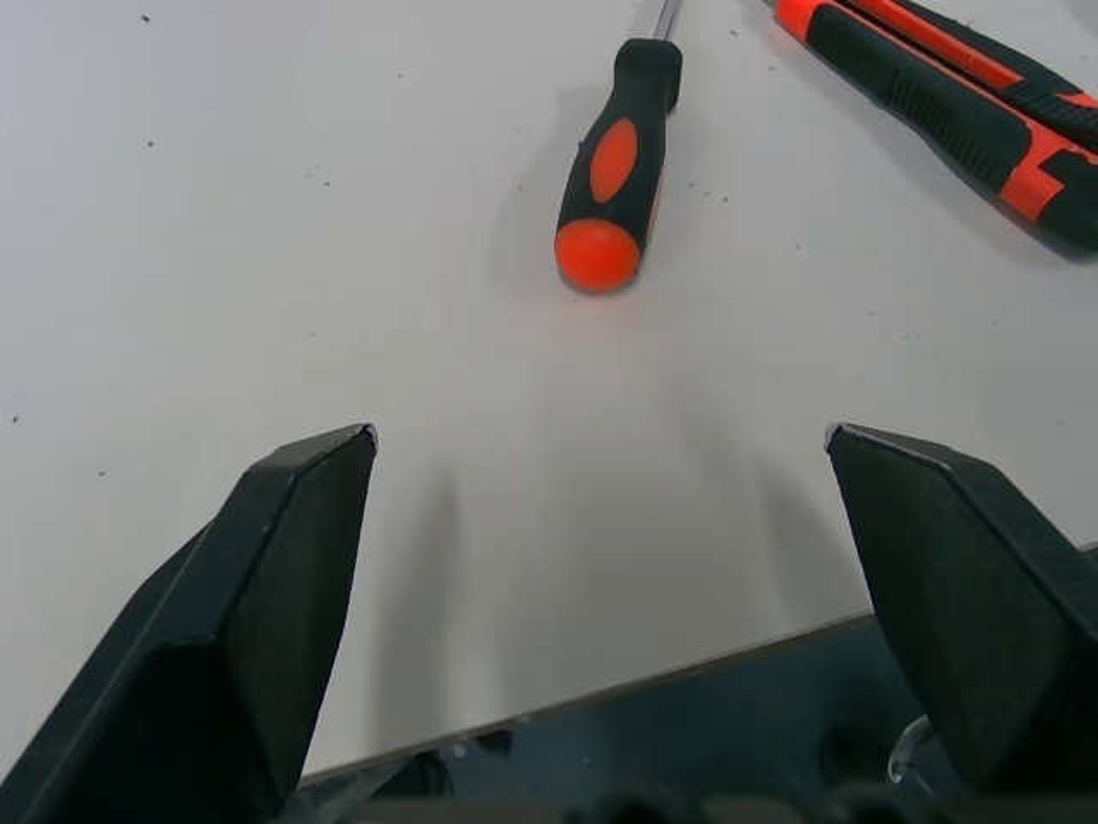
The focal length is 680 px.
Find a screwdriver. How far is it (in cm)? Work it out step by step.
Location: (616, 172)
Edges: (585, 135), (664, 153)
Size in pixels = √((664 - 585)² + (153 - 135)²) = 81 px
True size ≈ 2.2 cm
Distance from the camera = focal length × true size / size in pixels = 680 × 2.2 / 81 = 18.5 cm
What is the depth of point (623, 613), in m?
0.139
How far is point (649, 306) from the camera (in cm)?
17.3
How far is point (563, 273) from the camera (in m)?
0.179
